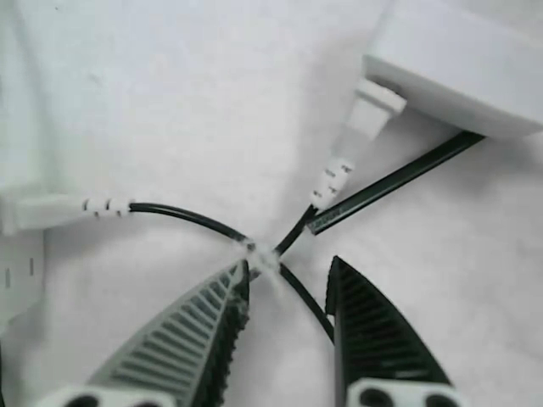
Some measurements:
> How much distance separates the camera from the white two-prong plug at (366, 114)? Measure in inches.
4.6 in
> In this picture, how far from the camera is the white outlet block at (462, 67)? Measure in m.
0.102 m
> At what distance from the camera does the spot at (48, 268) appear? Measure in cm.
15.8 cm
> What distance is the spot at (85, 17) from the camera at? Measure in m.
0.150 m
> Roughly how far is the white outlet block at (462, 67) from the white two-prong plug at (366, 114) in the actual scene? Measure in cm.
2.7 cm
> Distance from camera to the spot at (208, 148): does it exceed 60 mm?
yes
